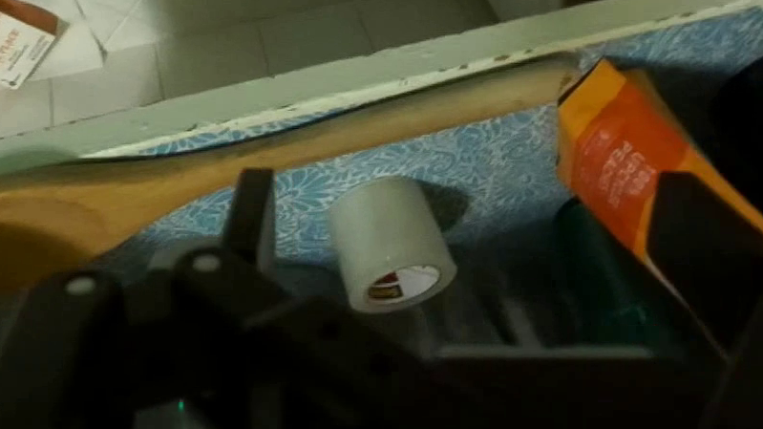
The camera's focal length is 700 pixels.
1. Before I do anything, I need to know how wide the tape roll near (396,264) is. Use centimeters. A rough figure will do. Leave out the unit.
5
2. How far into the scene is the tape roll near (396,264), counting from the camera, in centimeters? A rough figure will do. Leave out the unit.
34
